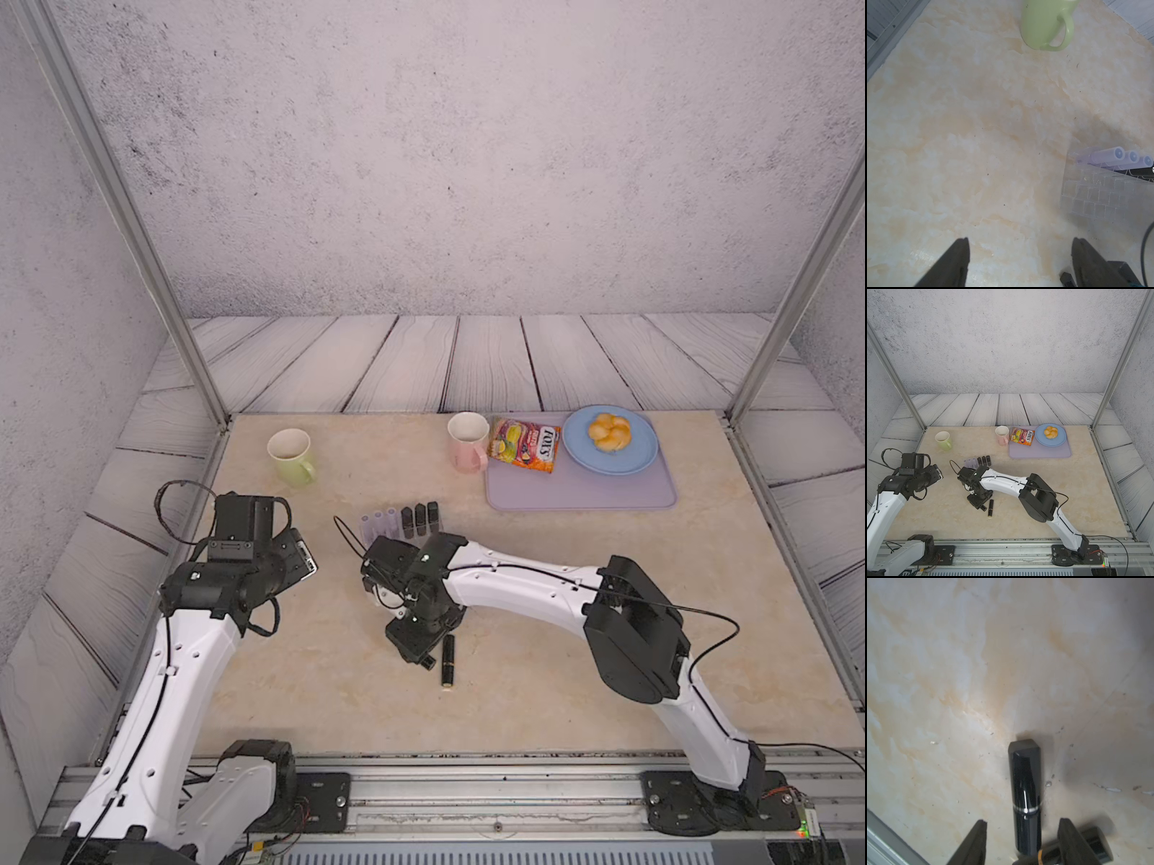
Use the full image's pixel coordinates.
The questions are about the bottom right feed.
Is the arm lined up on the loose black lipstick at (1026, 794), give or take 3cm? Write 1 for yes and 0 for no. 1
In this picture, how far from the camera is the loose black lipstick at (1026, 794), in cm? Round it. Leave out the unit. 10
